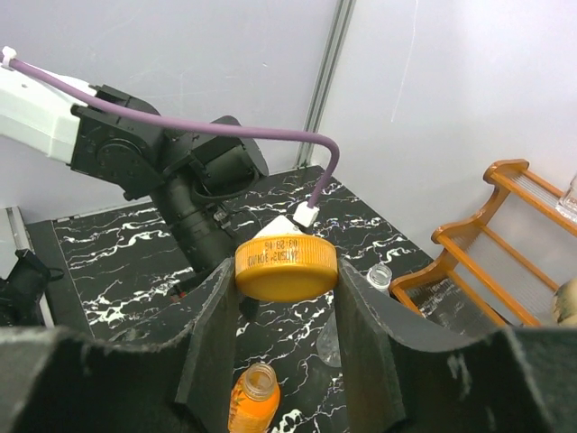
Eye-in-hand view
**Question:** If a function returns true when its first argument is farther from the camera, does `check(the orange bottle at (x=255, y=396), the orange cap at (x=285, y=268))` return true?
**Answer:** Yes.

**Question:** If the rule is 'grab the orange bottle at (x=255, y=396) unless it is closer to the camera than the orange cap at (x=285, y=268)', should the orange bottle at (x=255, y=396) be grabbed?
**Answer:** Yes.

